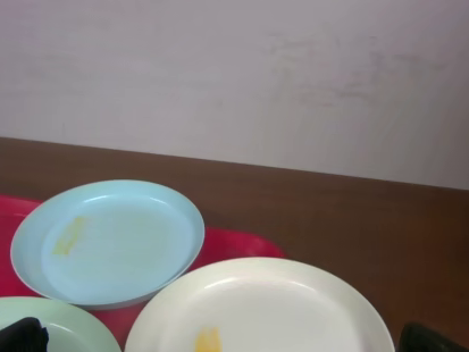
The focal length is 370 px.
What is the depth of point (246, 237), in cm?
40.0
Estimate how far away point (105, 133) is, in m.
0.634
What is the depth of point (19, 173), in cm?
53.7
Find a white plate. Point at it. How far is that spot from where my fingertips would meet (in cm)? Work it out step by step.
Where the fingertips would meet: pixel (218, 338), depth ≈ 9.5 cm
White plate: pixel (296, 327), depth ≈ 28.9 cm
Forward = object depth - fingertip depth = 28.9 - 9.5 = 19.4 cm
Right of the fingertips ≈ 6.1 cm
Down from the fingertips ≈ 6.3 cm
Distance = √(forward² + right² + down²) = √(19.4² + 6.1² + 6.3²) = 21.3 cm
